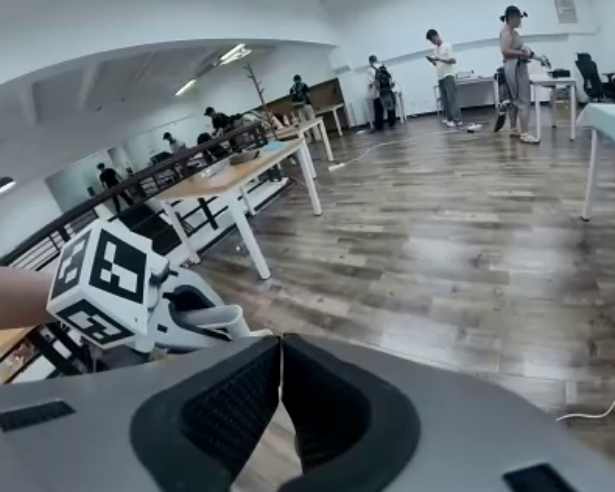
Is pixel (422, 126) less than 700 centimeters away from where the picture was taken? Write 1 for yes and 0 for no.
1
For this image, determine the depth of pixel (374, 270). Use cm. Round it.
146
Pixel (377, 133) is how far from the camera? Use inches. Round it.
176
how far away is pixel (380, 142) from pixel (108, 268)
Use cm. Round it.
435
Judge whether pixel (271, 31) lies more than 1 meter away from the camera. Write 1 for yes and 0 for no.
1
